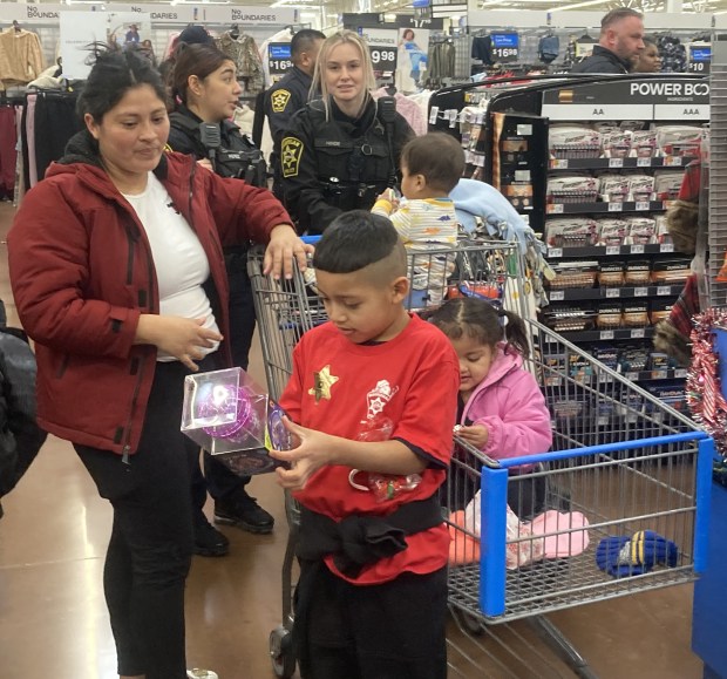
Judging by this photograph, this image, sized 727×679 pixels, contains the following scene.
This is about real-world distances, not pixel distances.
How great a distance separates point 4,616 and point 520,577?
1889mm

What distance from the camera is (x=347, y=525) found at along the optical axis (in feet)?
5.82

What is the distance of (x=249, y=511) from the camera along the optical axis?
12.5 feet

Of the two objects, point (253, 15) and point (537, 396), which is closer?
point (537, 396)

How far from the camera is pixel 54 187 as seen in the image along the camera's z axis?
2025 millimetres

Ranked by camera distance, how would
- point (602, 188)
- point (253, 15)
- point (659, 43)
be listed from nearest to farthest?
1. point (602, 188)
2. point (659, 43)
3. point (253, 15)

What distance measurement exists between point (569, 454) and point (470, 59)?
813 centimetres

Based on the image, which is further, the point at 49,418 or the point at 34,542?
the point at 34,542

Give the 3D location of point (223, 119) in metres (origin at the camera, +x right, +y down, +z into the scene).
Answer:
(-0.51, -0.81, 3.48)

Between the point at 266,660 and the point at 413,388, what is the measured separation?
1500 millimetres

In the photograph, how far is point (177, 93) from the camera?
135 inches

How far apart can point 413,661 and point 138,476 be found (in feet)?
2.46

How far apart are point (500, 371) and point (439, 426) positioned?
2.49 feet

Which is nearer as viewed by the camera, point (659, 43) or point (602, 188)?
point (602, 188)

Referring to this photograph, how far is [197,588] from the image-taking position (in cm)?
336

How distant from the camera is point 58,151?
9.11 meters

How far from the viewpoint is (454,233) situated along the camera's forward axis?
109 inches

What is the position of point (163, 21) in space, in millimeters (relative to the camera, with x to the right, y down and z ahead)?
(-2312, -3676, 10969)

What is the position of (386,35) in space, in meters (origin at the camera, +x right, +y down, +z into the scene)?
(0.23, -3.03, 9.46)

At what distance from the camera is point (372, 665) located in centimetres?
184

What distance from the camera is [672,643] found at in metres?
2.99

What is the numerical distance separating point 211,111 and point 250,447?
1.98m

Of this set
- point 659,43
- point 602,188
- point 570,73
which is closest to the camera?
point 602,188
